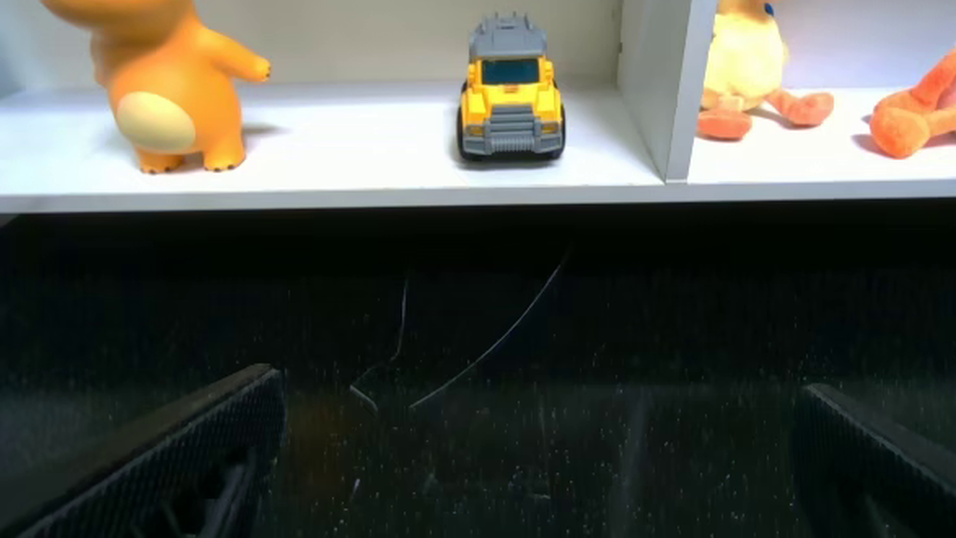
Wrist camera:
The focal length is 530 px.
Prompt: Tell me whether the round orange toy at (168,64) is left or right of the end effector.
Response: left

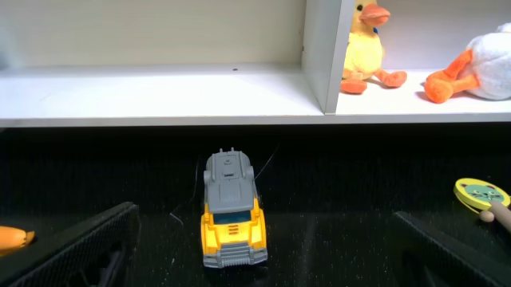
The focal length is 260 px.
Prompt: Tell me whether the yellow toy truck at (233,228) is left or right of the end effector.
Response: left

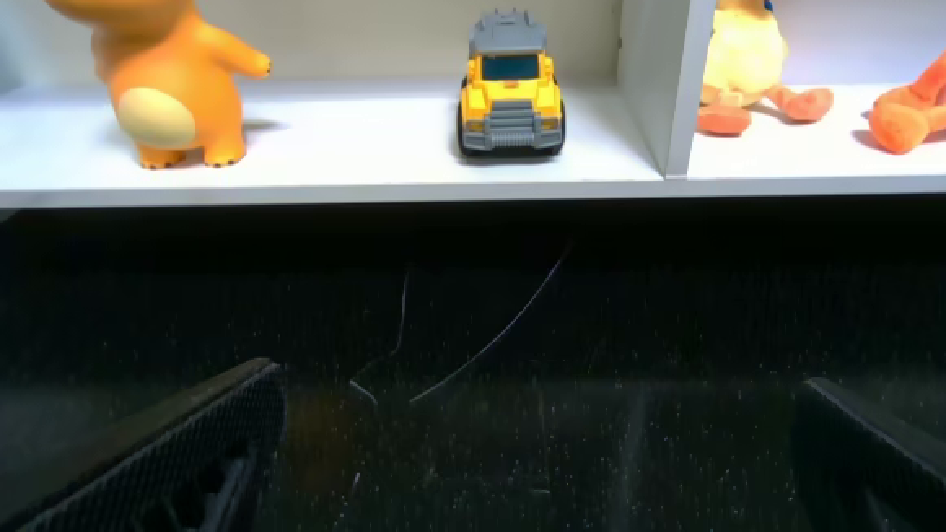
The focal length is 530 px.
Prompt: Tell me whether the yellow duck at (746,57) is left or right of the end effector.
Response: right

